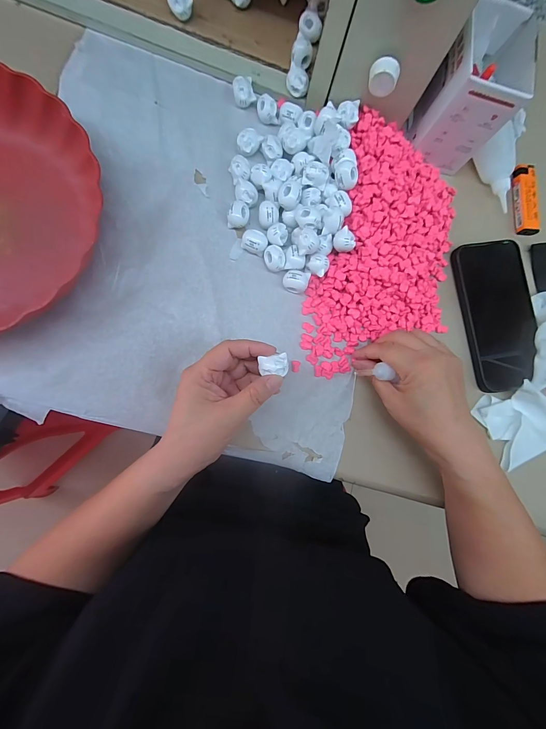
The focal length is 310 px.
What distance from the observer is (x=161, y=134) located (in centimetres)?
32.5

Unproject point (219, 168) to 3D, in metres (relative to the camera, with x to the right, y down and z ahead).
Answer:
(-0.056, -0.206, 0.329)

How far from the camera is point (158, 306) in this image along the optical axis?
30.4 cm

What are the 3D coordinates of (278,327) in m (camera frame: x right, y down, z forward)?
(0.006, -0.038, 0.323)

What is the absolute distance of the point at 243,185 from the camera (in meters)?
0.316

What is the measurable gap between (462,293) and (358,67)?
244mm

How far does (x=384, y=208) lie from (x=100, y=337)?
0.981ft

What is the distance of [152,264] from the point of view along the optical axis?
30.9 cm

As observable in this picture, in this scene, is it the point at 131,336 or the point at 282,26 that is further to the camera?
the point at 282,26

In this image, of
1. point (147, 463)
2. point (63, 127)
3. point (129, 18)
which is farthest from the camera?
point (129, 18)

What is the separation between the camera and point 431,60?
10.96 inches

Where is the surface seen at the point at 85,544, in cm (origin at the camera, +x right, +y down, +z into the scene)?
(-15.3, 14.7, 25.6)

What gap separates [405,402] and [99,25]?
487 mm

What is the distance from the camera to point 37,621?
0.225 meters

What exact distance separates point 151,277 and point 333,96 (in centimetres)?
26.4

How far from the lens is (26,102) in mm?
284

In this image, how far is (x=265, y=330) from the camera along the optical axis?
1.052 ft

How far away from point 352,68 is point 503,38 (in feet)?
0.474

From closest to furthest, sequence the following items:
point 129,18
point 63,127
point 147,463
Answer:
1. point 147,463
2. point 63,127
3. point 129,18

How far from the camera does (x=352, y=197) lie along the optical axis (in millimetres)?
319

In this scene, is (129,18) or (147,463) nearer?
(147,463)

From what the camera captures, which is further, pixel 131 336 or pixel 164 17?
pixel 164 17

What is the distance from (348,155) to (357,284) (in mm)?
132
